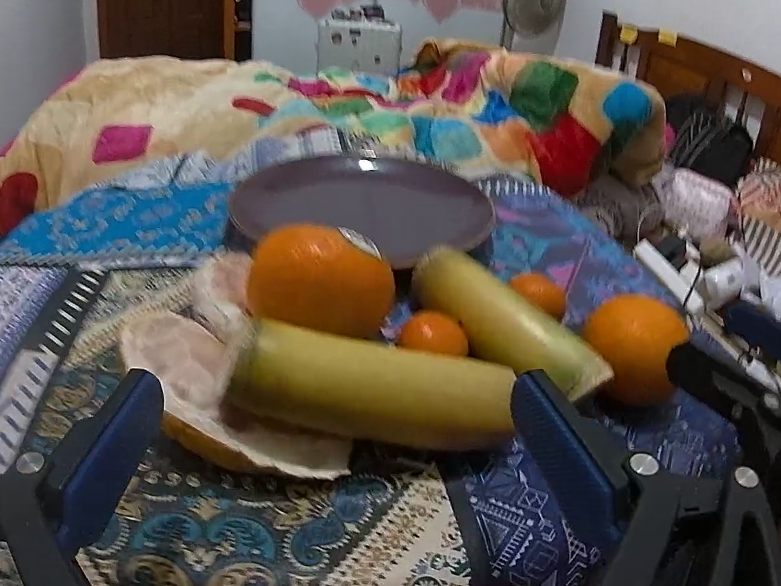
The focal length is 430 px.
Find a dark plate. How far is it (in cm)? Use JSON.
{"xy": [411, 208], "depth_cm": 32.7}
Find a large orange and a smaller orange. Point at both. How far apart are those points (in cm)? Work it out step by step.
Large orange: pixel (315, 276), depth: about 16.9 cm
Smaller orange: pixel (430, 332), depth: about 18.1 cm
Offset in the image plane: about 5.6 cm
Depth offset = 18.1 - 16.9 = 1.2 cm
Total distance = sqrt(offset in the image plane^2 + depth offset^2) = sqrt(5.6^2 + 1.2^2) = 5.7 cm
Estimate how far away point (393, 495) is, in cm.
13.3
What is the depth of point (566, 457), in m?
0.08
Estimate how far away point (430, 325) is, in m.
0.18
